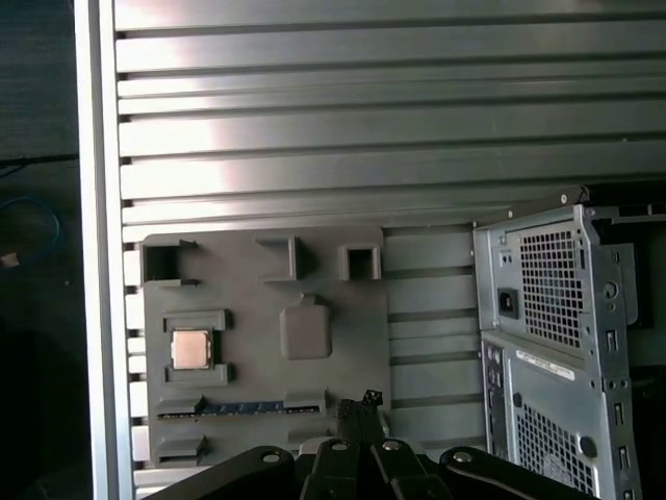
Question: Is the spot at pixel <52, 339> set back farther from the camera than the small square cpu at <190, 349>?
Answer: yes

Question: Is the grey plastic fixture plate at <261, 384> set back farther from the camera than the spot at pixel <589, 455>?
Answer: yes

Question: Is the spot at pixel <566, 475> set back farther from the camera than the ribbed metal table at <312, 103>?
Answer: no

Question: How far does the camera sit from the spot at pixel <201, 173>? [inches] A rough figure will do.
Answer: 15 inches

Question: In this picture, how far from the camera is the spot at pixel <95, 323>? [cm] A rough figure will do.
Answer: 38 centimeters

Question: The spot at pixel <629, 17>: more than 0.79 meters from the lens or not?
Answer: no

